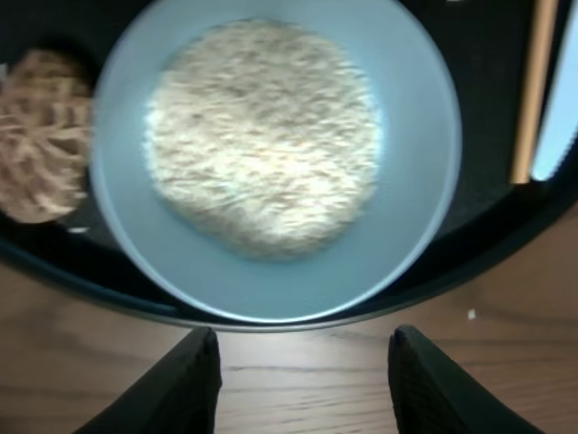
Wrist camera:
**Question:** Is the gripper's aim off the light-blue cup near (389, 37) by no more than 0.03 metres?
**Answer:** Nope

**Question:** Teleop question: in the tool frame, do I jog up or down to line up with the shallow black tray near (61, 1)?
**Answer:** Up

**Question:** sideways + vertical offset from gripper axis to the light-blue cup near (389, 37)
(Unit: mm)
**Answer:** Right by 29 millimetres / up by 56 millimetres

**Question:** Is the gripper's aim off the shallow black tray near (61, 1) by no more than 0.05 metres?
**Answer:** Nope

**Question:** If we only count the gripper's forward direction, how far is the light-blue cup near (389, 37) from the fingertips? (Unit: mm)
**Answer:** 86 millimetres

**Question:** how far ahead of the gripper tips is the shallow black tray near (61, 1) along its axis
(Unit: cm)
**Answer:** 10.3 centimetres

